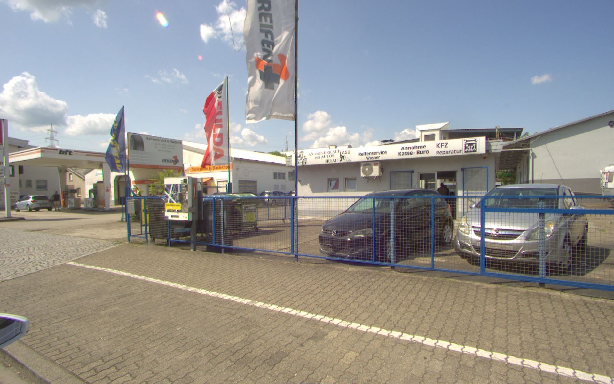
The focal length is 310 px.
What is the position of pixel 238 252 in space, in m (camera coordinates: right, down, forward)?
(-1.73, 1.30, 7.84)

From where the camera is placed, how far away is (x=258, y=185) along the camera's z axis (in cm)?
3313

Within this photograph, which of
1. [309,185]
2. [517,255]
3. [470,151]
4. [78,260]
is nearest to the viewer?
[517,255]

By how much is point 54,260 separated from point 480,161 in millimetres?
14260

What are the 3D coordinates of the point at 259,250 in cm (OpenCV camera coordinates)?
(-118, 124, 769)

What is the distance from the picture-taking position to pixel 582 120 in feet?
83.8

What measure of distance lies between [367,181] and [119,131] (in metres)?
13.6

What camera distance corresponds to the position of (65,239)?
10.1 metres

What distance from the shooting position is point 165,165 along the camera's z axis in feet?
34.4

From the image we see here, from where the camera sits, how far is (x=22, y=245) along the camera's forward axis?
8989 mm

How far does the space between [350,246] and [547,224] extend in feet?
9.38

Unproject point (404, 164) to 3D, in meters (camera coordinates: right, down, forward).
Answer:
(4.45, -1.45, 14.38)

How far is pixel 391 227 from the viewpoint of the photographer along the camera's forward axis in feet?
17.3

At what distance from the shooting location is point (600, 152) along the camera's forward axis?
25329 mm

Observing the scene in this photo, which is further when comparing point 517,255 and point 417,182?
point 417,182

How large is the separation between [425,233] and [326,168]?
38.3 feet

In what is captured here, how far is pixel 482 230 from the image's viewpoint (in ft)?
17.8

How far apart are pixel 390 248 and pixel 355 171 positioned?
9555mm

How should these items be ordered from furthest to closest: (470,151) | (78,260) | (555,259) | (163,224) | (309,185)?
(309,185) > (470,151) > (163,224) > (78,260) > (555,259)

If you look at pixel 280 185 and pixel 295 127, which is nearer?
pixel 295 127

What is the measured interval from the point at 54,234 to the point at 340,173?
12.2 meters

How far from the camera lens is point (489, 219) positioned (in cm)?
457

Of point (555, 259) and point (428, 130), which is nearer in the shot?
point (555, 259)
